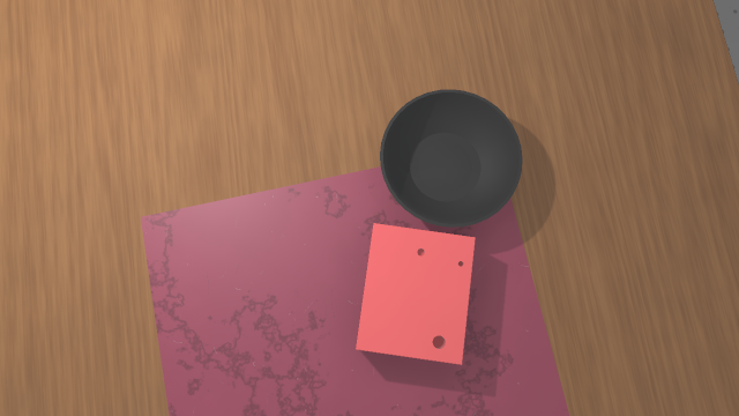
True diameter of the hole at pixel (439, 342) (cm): 1.1 cm
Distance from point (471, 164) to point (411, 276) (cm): 13.6 cm
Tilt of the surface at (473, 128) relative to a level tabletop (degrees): 44°
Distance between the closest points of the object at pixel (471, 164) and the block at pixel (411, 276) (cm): 0.6 cm
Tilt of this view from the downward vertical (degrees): 10°
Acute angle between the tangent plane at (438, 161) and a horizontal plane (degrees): 0°
